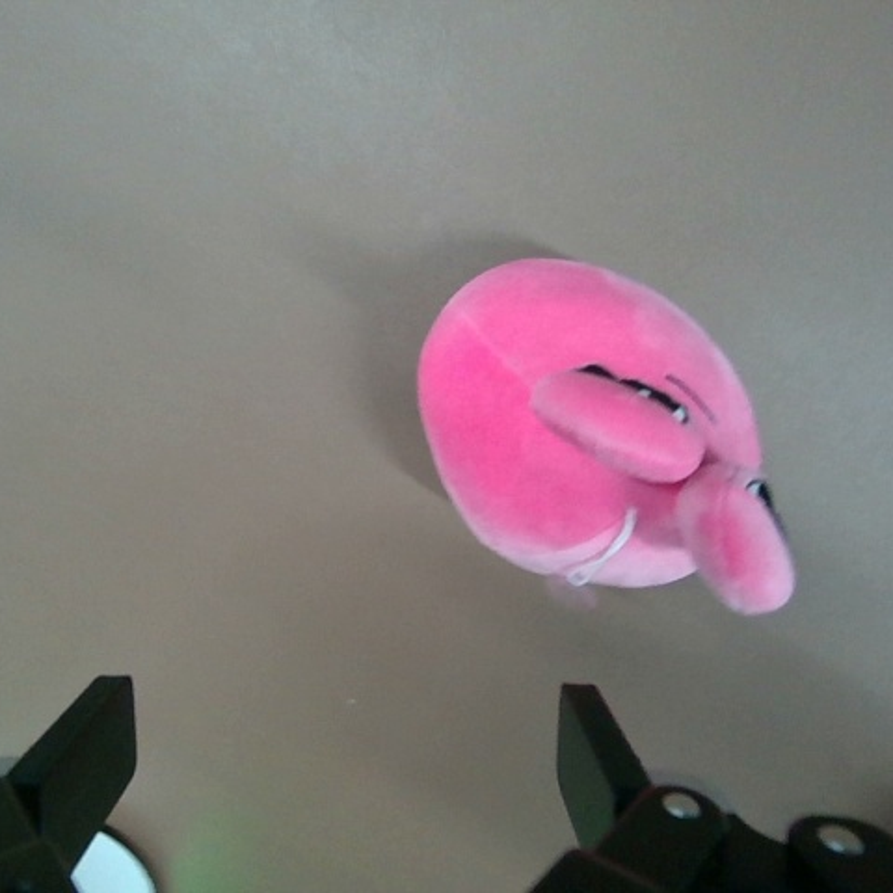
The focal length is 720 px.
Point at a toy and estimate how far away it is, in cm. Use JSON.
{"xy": [592, 432], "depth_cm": 24.7}
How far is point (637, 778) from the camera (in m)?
0.116
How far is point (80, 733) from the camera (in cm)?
12.6
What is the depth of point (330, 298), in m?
0.422
